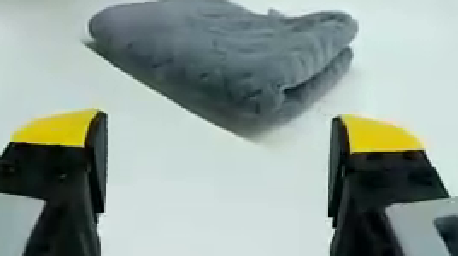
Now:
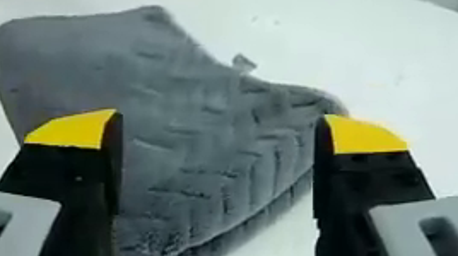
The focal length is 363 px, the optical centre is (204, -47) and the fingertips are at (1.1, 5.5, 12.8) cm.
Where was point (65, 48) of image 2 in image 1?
[151, 19]
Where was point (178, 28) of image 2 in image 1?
out of view
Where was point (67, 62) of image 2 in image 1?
[157, 26]
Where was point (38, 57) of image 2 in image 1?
[136, 26]
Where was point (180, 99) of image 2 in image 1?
[244, 32]
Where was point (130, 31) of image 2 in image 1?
[190, 4]
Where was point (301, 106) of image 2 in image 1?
[327, 20]
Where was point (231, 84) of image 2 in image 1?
[274, 21]
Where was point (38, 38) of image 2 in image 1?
[128, 16]
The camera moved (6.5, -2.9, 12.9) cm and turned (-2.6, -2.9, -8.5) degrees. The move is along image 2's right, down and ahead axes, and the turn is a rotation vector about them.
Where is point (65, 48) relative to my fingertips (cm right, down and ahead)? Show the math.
Same point in image 1: (151, 19)
Lens distortion: too large to triangulate
Depth by eye ≈ 27.1 cm
Right of the camera ≈ -11.2 cm
Down from the camera ≈ 7.7 cm
From the fingertips = (right, down, depth) − fingertips = (-11.2, 7.7, 27.1) − (1.1, 5.5, 12.8) = (-12.3, 2.2, 14.3) cm
Would closing now pinch that exact spot? no
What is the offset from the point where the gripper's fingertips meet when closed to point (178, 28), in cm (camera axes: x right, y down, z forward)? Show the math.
Same point in image 1: out of view, so can't triangulate
Depth by eye ≈ 34.2 cm
Right of the camera = (x − centre x) × depth / focal length = (178 − 204) × 34.2 / 363 = -2.4 cm
Down from the camera = (y − centre y) × depth / focal length = (28 − (-47)) × 34.2 / 363 = 7.1 cm
From the fingertips = (right, down, depth) − fingertips = (-2.4, 7.1, 34.2) − (1.1, 5.5, 12.8) = (-3.5, 1.6, 21.4) cm
Would closing now pinch that exact spot? no
